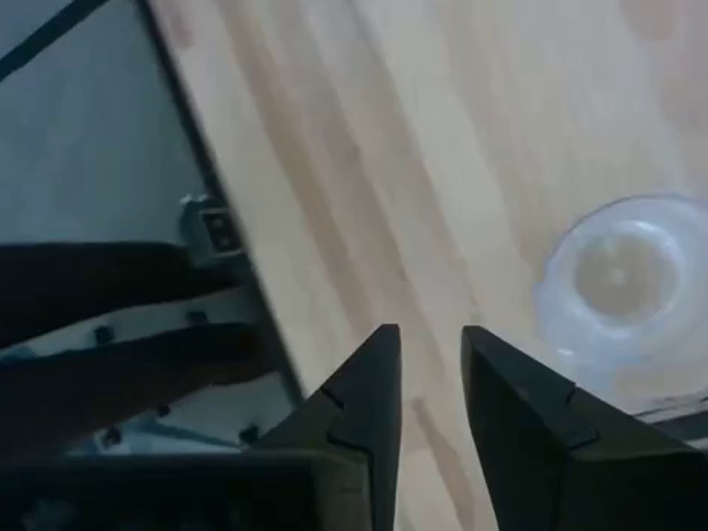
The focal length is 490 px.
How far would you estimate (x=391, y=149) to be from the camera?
1.372 feet

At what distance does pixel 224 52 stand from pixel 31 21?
68.91 inches

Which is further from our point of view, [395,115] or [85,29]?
[85,29]

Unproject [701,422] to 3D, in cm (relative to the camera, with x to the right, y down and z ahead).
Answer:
(26.1, 11.8, 34.5)

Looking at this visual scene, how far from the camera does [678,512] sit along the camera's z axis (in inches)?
1.57

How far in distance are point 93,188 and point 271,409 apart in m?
0.962

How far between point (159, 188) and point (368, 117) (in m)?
1.348

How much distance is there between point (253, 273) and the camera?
48.4cm

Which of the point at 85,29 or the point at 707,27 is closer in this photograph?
the point at 707,27

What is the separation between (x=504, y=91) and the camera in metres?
0.378

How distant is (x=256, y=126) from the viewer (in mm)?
467

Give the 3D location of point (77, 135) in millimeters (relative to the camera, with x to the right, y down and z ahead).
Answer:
(-929, -440, 1729)

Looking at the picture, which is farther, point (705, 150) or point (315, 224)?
point (315, 224)

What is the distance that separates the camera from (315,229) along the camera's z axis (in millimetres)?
453

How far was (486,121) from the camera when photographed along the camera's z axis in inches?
15.16

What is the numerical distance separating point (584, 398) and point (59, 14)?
2.113 m

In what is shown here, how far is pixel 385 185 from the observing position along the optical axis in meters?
0.423

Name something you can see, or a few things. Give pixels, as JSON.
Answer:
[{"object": "glass cup", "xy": [654, 300]}]
